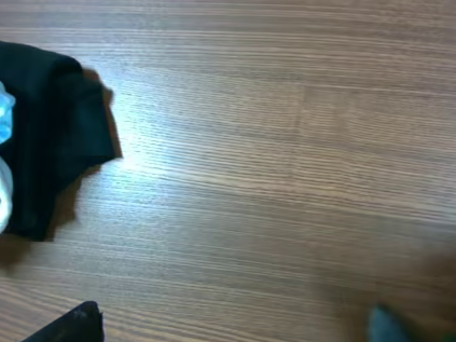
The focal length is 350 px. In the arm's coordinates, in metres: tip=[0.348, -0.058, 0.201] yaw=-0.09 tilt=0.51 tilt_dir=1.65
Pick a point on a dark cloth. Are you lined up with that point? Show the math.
Dark cloth: pixel (58, 145)
Going straight down, the gripper lands at: (258, 245)
Gap right in the picture ≈ -0.164 m
Gap up in the picture ≈ 0.082 m
Picture right, in the arm's axes = (cos(yaw), sin(yaw)) = (cos(-0.09), sin(-0.09)) = (0.996, -0.090)
Picture up, in the arm's axes = (-sin(yaw), cos(yaw)) = (0.090, 0.996)
Move = gap right × picture right + gap up × picture up = -0.164 × (0.996, -0.090) + 0.082 × (0.090, 0.996) = (-0.156, 0.096) m
Target = tip + move = (0.348, -0.058) + (-0.156, 0.096) = (0.192, 0.038) m
Length of the move = √((-0.156)² + 0.096²) = 0.183 m
Lined up (within 0.02 m)? 0.183 ≥ 0.02, so no
